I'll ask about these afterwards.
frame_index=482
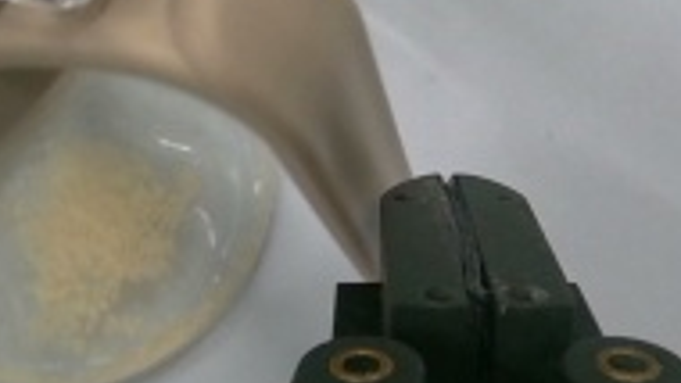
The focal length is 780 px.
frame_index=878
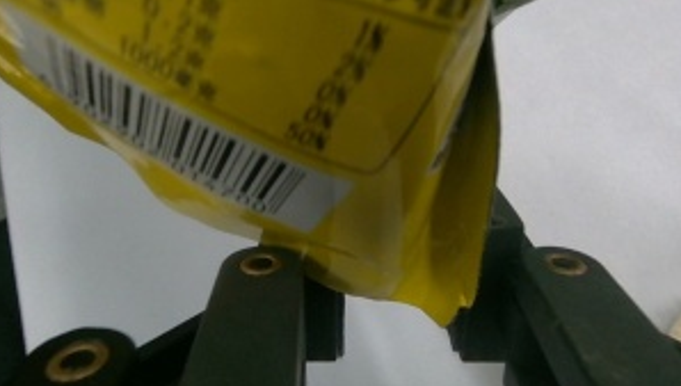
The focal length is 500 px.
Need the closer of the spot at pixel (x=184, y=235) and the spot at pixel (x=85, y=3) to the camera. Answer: the spot at pixel (x=85, y=3)
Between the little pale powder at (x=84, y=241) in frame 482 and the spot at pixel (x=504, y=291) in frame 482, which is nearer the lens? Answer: the spot at pixel (x=504, y=291) in frame 482
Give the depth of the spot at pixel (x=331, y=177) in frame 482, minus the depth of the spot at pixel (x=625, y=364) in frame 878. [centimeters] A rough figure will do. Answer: 3 cm
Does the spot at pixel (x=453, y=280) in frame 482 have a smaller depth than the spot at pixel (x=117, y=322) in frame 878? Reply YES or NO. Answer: YES
